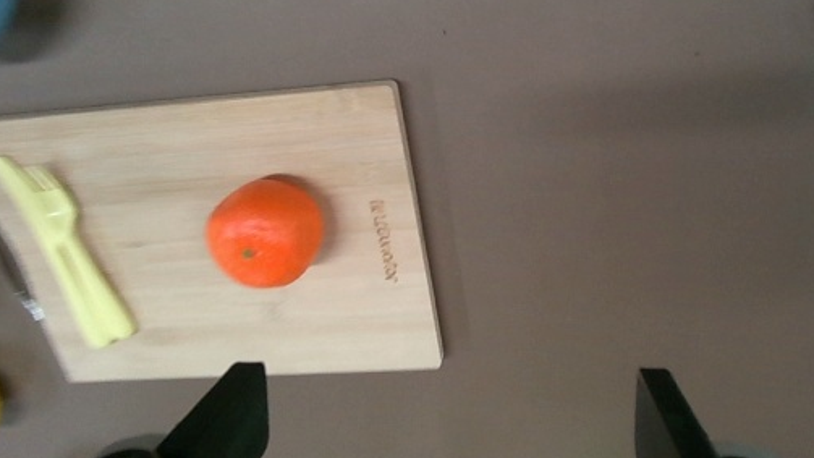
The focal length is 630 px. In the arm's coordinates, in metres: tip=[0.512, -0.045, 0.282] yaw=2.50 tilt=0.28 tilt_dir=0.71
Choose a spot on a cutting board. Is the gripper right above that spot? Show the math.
Cutting board: pixel (148, 170)
Going straight down, the gripper lands at: (502, 105)
Gap right in the image ~ -0.260 m
Gap up in the image ~ -0.045 m
Image right, in the arm's axes = (cos(yaw), sin(yaw)) = (cos(2.50), sin(2.50)) = (-0.801, 0.598)
Image up, in the arm's axes = (-sin(yaw), cos(yaw)) = (-0.598, -0.801)
Move = gap right * image right + gap up * image up = -0.260 * (-0.801, 0.598) + (-0.045) * (-0.598, -0.801) = (0.235, -0.119) m
New position = tip + move = (0.512, -0.045) + (0.235, -0.119) = (0.747, -0.164) m
Length of the move = sqrt(0.235**2 + (-0.119)**2) = 0.263 m
Lined up (within 0.02 m)? 0.263 >= 0.02, so no
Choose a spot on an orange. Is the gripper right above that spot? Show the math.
Orange: pixel (266, 232)
Going straight down, the gripper lands at: (502, 105)
Gap right in the image ~ -0.153 m
Gap up in the image ~ -0.067 m
Image right, in the arm's axes = (cos(yaw), sin(yaw)) = (cos(2.50), sin(2.50)) = (-0.801, 0.598)
Image up, in the arm's axes = (-sin(yaw), cos(yaw)) = (-0.598, -0.801)
Move = gap right * image right + gap up * image up = -0.153 * (-0.801, 0.598) + (-0.067) * (-0.598, -0.801) = (0.163, -0.038) m
New position = tip + move = (0.512, -0.045) + (0.163, -0.038) = (0.675, -0.083) m
Length of the move = sqrt(0.163**2 + (-0.038)**2) = 0.167 m
Lined up (within 0.02 m)? 0.167 >= 0.02, so no
